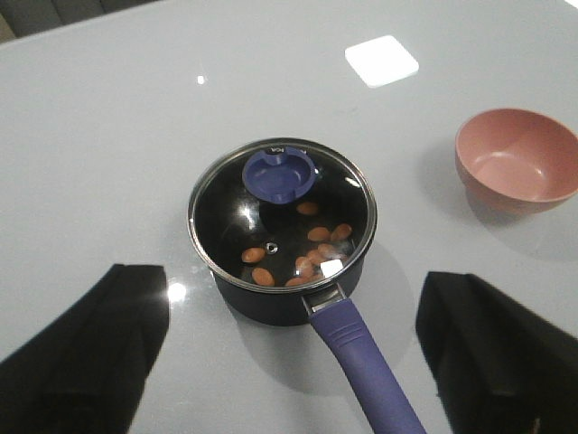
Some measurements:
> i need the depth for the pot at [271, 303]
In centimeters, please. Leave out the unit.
37.0
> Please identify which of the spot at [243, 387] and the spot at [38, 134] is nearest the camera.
spot at [243, 387]
